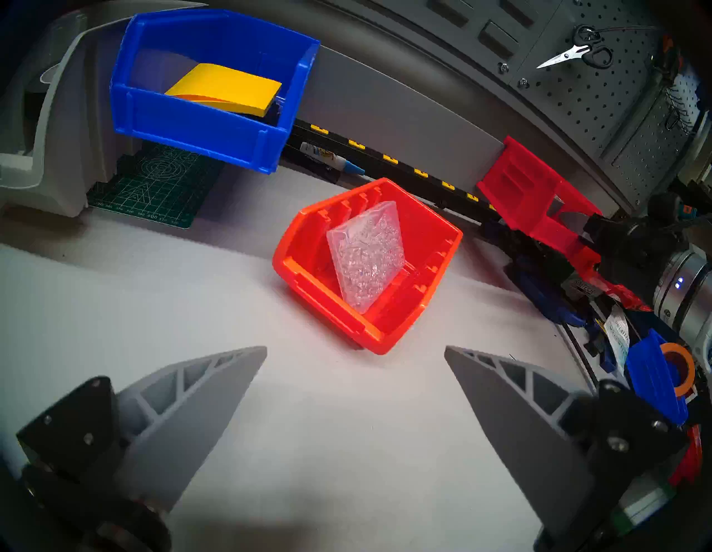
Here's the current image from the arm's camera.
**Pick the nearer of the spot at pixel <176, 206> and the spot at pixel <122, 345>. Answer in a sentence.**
That would be the spot at pixel <122, 345>.

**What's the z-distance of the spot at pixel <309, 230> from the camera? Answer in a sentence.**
That's 196 mm.

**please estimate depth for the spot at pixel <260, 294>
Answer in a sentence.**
It's 210 mm away.

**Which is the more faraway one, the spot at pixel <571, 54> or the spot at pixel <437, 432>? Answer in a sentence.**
The farther one is the spot at pixel <571, 54>.

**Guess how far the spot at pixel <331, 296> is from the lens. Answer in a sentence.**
I'd say 187 mm.

